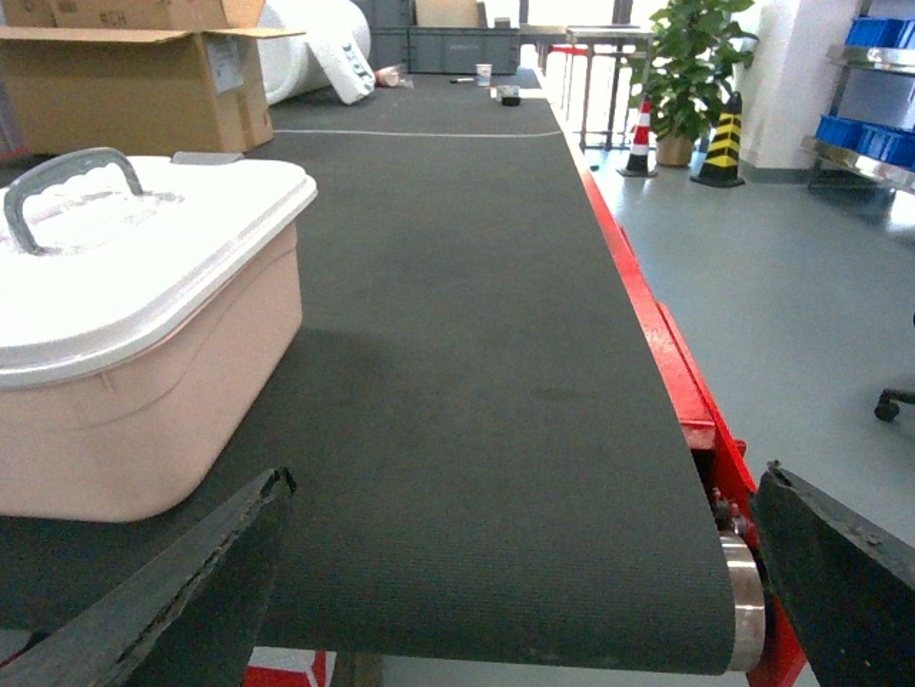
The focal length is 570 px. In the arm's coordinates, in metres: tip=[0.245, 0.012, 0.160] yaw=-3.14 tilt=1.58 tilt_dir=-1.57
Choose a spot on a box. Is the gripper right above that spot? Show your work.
Box: at (127, 414)
Where the gripper would land: below the picture
Gap right in the picture ≈ -0.194 m
Gap up in the picture ≈ 0.170 m
Picture right, in the arm's axes = (cos(yaw), sin(yaw)) = (cos(-3.14), sin(-3.14)) = (-1.000, -0.002)
Picture up, in the arm's axes = (-sin(yaw), cos(yaw)) = (0.002, -1.000)
Move = gap right × picture right + gap up × picture up = -0.194 × (-1.000, -0.002) + 0.170 × (0.002, -1.000) = (0.194, -0.170) m
New position = tip + move = (0.245, 0.012) + (0.194, -0.170) = (0.439, -0.158) m
Distance to move = √(0.194² + (-0.170)²) = 0.258 m
Lined up (within 0.02 m)? 0.258 ≥ 0.02, so no
